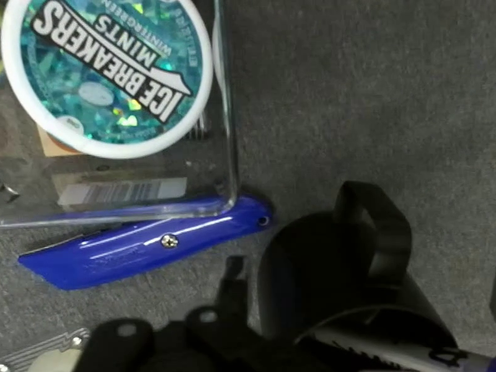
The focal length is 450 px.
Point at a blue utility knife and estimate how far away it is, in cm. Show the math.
Pixel: (142, 245)
Edges: (38, 274), (272, 213)
Size in pixels = √((272 - 38)² + (274 - 213)²) = 242 px
Physical size ≈ 13.7 cm
Distance from the camera = focal length · physical size / size in pixels = 450 · 13.7 / 242 = 25.5 cm
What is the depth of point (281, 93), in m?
0.24
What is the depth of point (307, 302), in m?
0.20
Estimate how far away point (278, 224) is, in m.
0.28
